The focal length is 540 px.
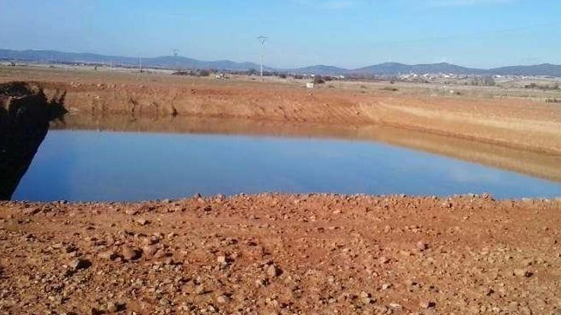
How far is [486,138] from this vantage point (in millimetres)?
31811

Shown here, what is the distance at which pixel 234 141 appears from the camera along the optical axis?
89.2ft

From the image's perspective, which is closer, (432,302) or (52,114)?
(432,302)

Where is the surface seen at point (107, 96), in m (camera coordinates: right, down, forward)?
(-12.71, -4.53, 40.18)

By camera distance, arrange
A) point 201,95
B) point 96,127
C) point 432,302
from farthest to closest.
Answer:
point 201,95 > point 96,127 > point 432,302

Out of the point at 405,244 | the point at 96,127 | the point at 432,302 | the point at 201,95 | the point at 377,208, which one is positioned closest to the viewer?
the point at 432,302

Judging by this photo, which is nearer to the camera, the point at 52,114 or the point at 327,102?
the point at 52,114

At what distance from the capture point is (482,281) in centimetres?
627

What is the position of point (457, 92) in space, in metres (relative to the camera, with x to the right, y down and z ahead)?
(21.81, -8.07, 66.75)

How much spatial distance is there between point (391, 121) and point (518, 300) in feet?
112

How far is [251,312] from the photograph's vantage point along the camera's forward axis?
17.1ft

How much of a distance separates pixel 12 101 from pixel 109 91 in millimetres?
15229

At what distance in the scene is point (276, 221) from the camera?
816cm

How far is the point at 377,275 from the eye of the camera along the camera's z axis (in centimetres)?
629

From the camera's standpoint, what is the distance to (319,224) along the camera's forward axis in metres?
8.18

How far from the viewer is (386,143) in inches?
1140

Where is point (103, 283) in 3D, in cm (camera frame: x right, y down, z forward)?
(-180, 128, 557)

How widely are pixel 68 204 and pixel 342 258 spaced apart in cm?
462

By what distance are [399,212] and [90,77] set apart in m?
60.0

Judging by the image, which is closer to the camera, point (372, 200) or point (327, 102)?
point (372, 200)

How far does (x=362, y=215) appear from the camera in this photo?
8.80m

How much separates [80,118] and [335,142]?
16891 millimetres

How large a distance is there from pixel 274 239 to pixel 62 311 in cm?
294
